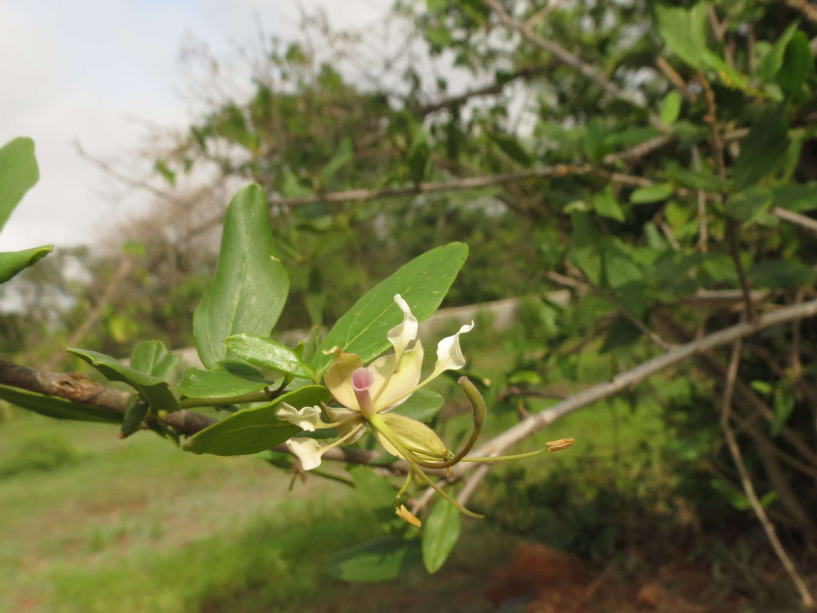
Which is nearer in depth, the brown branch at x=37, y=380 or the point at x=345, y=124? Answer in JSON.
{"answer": "brown branch at x=37, y=380"}
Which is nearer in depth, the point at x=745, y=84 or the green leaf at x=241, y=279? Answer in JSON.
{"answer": "green leaf at x=241, y=279"}
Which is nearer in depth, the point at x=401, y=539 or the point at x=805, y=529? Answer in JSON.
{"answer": "point at x=401, y=539"}
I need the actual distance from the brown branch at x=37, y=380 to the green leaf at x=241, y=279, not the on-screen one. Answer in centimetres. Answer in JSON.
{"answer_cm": 5.1}
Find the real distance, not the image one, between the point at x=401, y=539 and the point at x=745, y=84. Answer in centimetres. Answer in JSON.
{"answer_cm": 24.7}
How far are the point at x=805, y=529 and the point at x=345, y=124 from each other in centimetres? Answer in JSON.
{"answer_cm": 56.2}
